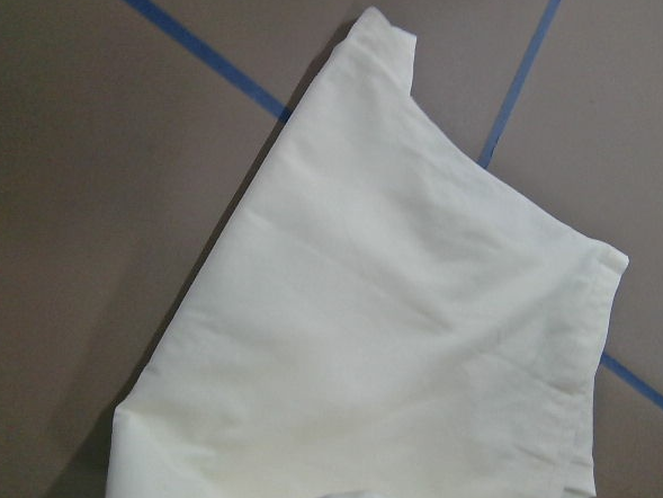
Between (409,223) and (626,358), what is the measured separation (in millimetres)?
235

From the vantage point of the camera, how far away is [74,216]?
27.5cm

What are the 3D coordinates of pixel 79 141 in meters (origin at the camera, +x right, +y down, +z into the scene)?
(-0.135, -0.058, 0.281)

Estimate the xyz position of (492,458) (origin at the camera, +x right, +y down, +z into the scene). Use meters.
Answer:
(0.111, 0.144, 0.360)

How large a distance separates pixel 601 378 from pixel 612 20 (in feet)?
1.050

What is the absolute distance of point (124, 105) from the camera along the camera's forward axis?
29.4 centimetres

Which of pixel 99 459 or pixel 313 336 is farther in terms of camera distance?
pixel 313 336

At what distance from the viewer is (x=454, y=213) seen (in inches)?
14.43

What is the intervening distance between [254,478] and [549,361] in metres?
0.232

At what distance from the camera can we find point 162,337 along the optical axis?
11.18 inches

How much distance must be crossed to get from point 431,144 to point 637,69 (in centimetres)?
26.1

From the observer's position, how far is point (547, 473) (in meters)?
0.377

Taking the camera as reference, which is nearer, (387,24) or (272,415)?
(272,415)

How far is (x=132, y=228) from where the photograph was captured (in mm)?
286

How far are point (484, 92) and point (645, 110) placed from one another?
0.623ft

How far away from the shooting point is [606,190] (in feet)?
1.477

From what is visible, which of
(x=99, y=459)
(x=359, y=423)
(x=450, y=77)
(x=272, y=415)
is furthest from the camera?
(x=450, y=77)

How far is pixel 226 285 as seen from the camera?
11.68 inches

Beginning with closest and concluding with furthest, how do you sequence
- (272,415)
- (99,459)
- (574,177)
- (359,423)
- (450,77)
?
(99,459) < (272,415) < (359,423) < (450,77) < (574,177)

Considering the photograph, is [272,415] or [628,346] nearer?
[272,415]

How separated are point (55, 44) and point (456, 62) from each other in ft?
0.887

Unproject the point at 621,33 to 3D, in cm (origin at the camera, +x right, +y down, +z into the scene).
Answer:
(26.7, -19.8, 48.5)

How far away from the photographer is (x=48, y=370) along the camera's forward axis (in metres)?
0.261
